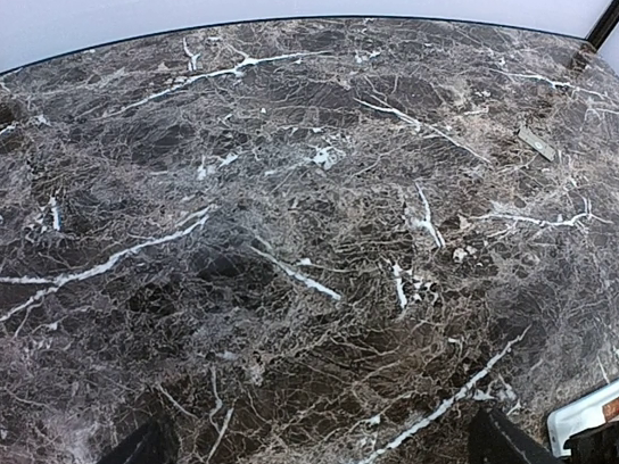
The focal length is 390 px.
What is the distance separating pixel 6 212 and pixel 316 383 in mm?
334

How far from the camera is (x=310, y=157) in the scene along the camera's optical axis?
0.37 m

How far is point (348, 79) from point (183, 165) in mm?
218

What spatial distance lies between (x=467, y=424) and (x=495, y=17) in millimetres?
665

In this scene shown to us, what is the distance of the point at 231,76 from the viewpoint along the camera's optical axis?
0.41 meters

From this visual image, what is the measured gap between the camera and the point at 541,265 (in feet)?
1.15

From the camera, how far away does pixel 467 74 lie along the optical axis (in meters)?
0.48

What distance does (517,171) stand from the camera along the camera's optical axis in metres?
0.41

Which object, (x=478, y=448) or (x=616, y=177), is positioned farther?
(x=616, y=177)

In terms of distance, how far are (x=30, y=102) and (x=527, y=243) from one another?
23.06 inches

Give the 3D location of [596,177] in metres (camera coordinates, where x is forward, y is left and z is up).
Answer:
(0.426, -0.390, 0.072)

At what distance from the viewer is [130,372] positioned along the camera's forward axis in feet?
0.86

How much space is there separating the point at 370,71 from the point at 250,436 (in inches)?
16.20

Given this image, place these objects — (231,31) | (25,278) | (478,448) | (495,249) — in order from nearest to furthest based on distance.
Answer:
(478,448), (25,278), (495,249), (231,31)

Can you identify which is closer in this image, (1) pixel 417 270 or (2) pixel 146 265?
(2) pixel 146 265

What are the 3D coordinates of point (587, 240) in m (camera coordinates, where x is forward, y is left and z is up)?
(0.375, -0.324, -0.011)

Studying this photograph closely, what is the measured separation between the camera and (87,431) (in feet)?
0.78

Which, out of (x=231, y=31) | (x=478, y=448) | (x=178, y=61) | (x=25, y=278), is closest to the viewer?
(x=478, y=448)

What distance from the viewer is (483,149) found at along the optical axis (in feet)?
1.35

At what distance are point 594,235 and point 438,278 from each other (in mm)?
234

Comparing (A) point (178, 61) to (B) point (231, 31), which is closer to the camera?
(A) point (178, 61)

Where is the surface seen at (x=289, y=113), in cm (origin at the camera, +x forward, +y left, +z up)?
(39.7, 2.1, 12.5)

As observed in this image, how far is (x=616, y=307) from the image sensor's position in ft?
1.11
